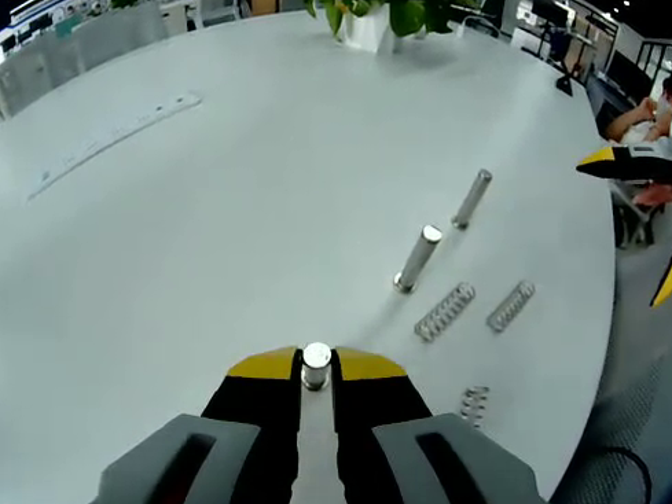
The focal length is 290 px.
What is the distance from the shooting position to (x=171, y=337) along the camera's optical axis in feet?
0.53

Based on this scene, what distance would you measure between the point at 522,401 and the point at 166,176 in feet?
1.19

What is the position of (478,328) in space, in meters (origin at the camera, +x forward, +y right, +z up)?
(0.187, 0.103, -0.057)

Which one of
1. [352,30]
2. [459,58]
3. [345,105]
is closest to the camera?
[345,105]

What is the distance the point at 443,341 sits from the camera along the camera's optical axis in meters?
0.18

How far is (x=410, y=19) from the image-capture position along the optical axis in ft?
1.34

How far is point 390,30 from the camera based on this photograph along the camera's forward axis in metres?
0.48

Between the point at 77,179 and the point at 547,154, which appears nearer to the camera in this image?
the point at 77,179

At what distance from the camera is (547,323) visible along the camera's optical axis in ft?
0.63

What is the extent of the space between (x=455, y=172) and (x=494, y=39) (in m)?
1.54

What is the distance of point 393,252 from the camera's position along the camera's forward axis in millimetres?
220

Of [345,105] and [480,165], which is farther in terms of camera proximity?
[345,105]

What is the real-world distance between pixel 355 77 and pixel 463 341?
0.43 metres

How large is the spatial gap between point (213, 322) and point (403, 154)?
0.25 m

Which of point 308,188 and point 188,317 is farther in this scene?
point 308,188

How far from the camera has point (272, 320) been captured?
0.18 m

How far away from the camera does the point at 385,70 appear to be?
1.512ft

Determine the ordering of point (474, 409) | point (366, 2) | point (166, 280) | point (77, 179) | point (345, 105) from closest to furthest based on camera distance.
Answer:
point (474, 409) → point (166, 280) → point (77, 179) → point (345, 105) → point (366, 2)

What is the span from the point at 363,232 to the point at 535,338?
167 millimetres

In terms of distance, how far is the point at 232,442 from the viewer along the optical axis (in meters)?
0.06

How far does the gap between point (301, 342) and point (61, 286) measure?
0.21 meters

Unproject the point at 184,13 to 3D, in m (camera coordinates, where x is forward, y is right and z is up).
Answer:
(1.725, -1.351, 2.189)

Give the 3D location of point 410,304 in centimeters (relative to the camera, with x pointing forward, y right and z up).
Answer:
(19.6, 5.2, -3.6)
